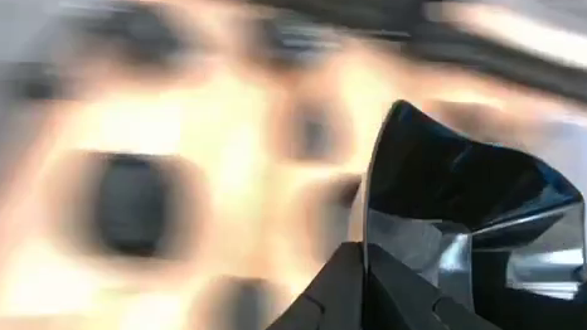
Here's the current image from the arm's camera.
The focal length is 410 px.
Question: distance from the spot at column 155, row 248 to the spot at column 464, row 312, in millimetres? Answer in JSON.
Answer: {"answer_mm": 300}

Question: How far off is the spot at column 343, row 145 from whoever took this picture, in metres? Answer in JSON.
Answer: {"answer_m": 0.440}

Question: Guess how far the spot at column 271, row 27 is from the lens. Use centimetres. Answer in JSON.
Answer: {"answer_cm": 51.9}

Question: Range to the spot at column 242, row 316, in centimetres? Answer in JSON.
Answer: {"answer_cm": 31.4}

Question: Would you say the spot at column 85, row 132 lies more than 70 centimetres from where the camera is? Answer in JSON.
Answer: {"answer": false}

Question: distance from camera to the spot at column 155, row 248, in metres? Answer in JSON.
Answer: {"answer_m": 0.329}

